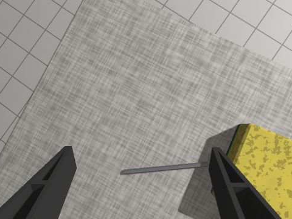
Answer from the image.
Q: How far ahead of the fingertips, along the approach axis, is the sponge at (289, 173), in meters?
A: 0.049 m
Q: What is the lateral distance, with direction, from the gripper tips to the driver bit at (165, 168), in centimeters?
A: right by 1.8 cm
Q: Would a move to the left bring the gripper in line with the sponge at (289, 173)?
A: nope
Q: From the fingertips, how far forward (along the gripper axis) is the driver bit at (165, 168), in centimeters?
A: 7.4 cm
